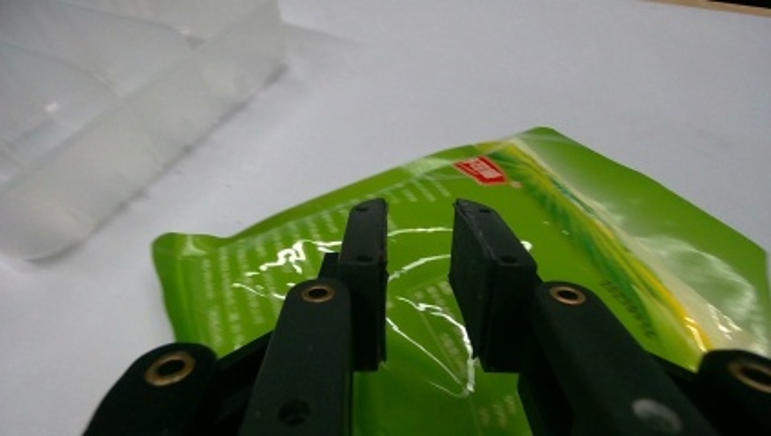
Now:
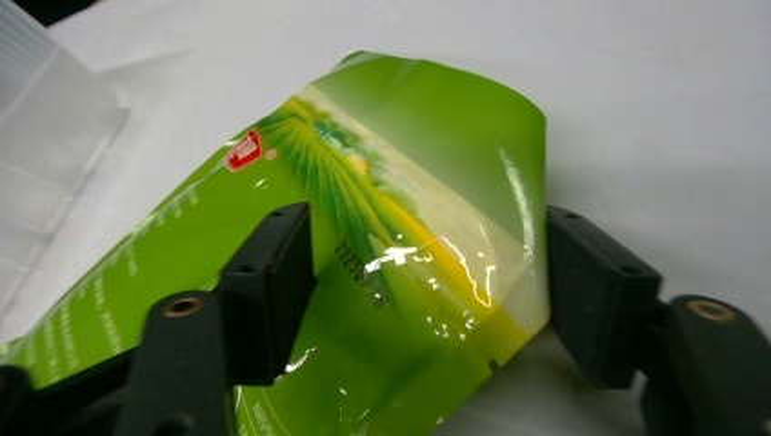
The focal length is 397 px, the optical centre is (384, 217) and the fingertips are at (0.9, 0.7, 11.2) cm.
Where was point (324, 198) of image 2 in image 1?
[580, 241]
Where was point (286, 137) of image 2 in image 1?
[527, 178]
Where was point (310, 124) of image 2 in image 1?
[546, 178]
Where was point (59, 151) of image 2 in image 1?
[233, 82]
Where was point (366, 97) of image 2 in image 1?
[582, 175]
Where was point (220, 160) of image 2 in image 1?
[464, 167]
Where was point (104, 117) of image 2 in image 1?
[273, 65]
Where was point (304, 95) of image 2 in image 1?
[522, 148]
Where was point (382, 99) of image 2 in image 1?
[600, 184]
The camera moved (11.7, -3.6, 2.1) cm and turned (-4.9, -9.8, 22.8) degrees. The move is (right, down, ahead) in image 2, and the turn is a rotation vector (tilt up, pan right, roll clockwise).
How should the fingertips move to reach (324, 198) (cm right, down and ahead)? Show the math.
Same point in image 1: (580, 241)
Lens distortion: small
Without the rotation = (580, 241) rotated by (4.9, 9.8, -22.8) degrees = (659, 107)
Parallax in x = 659 - 324 = 335 px
Pixels from centre = 659 - 384 = 275 px
Depth = (focal length * move right - pixels from centre * move ahead) / parallax = (397 * 11.7 - 275 * 2.1) / 335 = (4644.9 - 577.5) / 335 = 4067.4 / 335 = 12.1 cm
Right of the camera = (x - centre x) * depth / focal length = (324 - 384) * 12.1 / 397 = -1.8 cm
Down from the camera = (y - centre y) * depth / focal length = (198 - 217) * 12.1 / 397 = -0.6 cm
Offset = (right, down, depth) - fingertips = (-1.8, -0.6, 12.1) - (0.9, 0.7, 11.2) = (-2.7, -1.3, 0.9) cm
Would the fingertips close on that exact spot? maybe
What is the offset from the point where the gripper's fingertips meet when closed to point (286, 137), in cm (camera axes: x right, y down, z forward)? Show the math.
Same point in image 1: (527, 178)
Lens distortion: small
Without the rotation = (527, 178) rotated by (4.9, 9.8, -22.8) degrees = (574, 68)
Parallax in x = 574 - 286 = 288 px
Pixels from centre = 574 - 384 = 190 px
Depth = (focal length * move right - pixels from centre * move ahead) / parallax = (397 * 11.7 - 190 * 2.1) / 288 = (4644.9 - 399) / 288 = 4245.9 / 288 = 14.7 cm
Right of the camera = (x - centre x) * depth / focal length = (286 - 384) * 14.7 / 397 = -3.6 cm
Down from the camera = (y - centre y) * depth / focal length = (137 - 217) * 14.7 / 397 = -3.0 cm
Offset = (right, down, depth) - fingertips = (-3.6, -3.0, 14.7) - (0.9, 0.7, 11.2) = (-4.5, -3.7, 3.5) cm
Would the fingertips close on that exact spot? no
